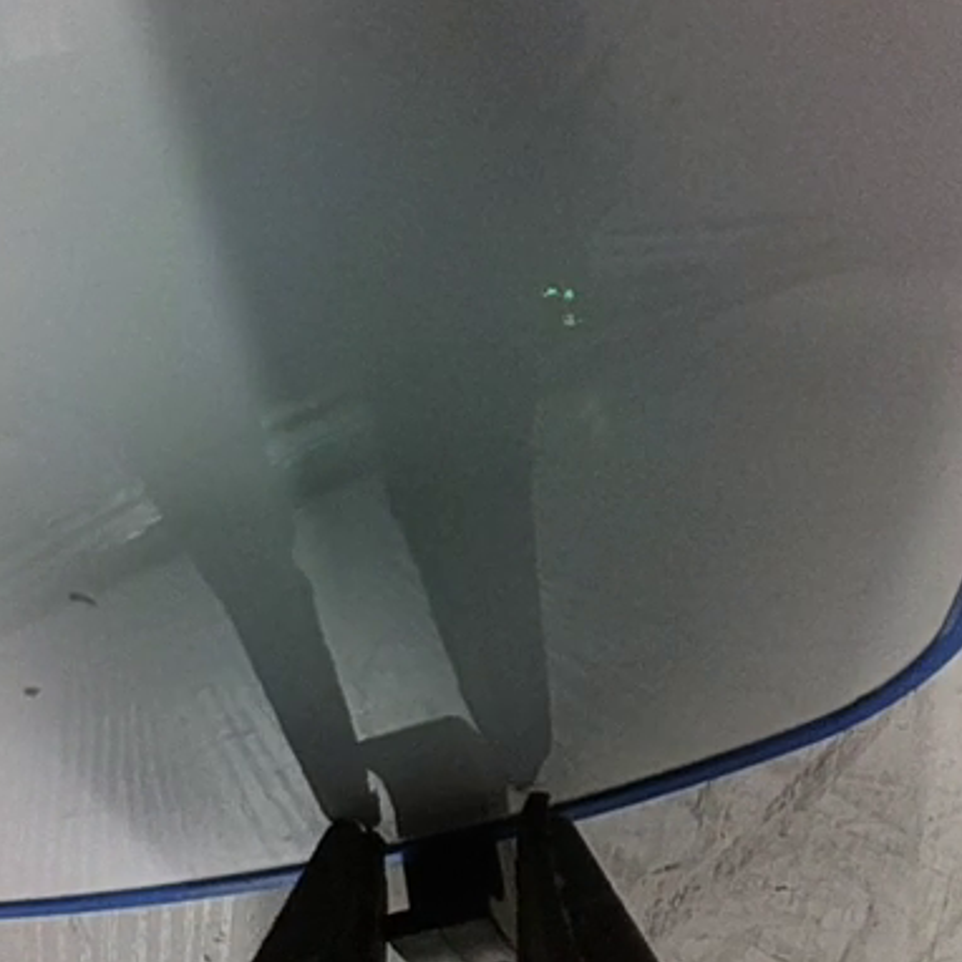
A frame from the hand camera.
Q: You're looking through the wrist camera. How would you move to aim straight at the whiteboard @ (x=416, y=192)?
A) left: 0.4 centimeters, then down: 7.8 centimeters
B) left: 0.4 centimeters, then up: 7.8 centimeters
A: B
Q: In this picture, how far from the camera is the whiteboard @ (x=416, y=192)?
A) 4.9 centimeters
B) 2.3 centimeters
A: A
